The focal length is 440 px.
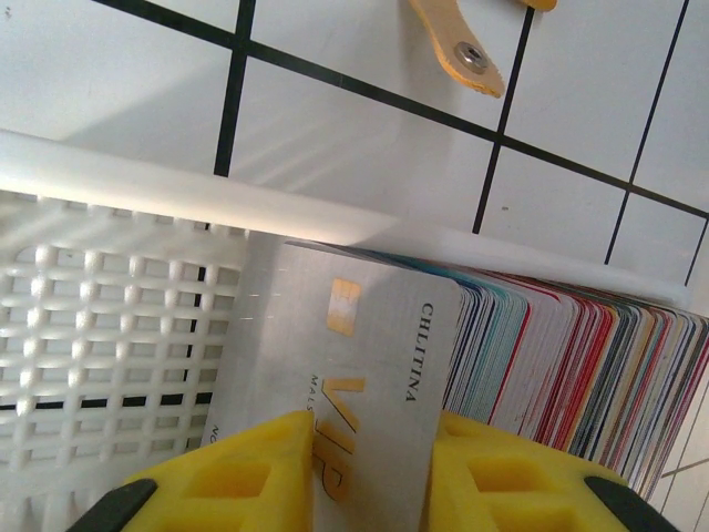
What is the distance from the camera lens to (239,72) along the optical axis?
11.3 cm

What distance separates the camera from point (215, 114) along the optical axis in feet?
0.37

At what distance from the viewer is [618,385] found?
0.14m

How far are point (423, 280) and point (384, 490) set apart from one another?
36 mm

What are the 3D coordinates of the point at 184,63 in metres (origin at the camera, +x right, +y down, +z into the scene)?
(-0.042, -0.051, 0.106)

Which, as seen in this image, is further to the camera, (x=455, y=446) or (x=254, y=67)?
(x=254, y=67)

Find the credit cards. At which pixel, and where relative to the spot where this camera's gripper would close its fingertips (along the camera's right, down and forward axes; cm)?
(555, 355), offset (5.2, -1.2, 2.4)

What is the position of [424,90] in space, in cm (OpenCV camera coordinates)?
(2.3, -5.9, 14.3)

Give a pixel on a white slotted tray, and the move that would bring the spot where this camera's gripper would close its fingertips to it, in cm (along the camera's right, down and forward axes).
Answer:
(111,334), offset (-6.4, -1.8, 1.7)

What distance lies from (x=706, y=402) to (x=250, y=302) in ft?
1.35

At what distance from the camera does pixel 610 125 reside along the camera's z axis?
198 millimetres

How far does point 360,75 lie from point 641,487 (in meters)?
0.19

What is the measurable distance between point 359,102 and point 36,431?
124mm

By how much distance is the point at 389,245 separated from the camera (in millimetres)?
102

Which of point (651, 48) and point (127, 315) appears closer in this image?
point (127, 315)

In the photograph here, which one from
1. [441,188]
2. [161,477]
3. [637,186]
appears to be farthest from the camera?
[637,186]

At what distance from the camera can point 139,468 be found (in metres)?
0.12

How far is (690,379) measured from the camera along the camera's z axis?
17.1 centimetres

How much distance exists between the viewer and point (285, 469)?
6.7cm
